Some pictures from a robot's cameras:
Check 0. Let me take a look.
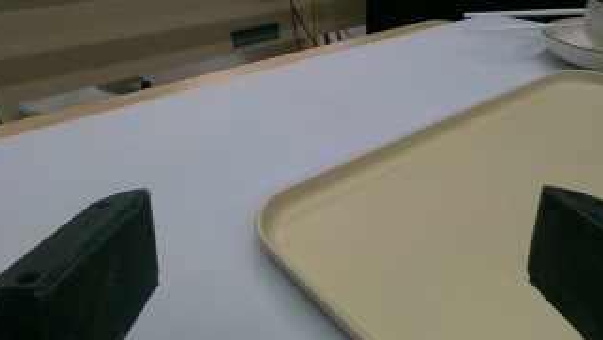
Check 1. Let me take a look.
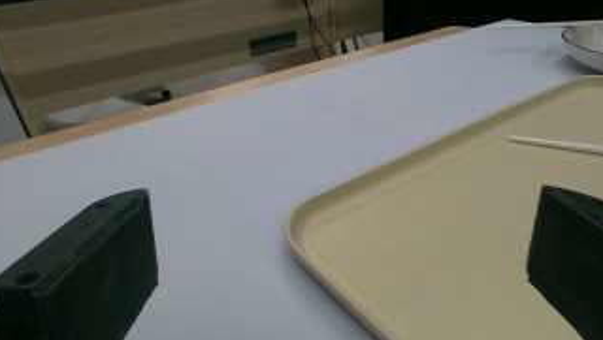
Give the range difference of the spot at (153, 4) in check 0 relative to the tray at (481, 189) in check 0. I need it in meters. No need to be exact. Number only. 1.03
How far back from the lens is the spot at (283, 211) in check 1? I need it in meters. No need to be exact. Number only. 0.27
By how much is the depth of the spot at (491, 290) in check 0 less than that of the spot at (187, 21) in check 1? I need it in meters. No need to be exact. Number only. 1.16
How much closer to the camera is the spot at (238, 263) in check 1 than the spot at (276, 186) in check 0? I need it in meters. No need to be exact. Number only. 0.04
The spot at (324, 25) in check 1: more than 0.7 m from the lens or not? yes
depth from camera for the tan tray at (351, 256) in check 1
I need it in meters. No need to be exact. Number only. 0.22
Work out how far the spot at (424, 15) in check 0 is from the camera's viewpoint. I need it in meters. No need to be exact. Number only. 1.37
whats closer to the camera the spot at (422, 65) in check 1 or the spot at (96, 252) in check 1 spot at (96, 252) in check 1
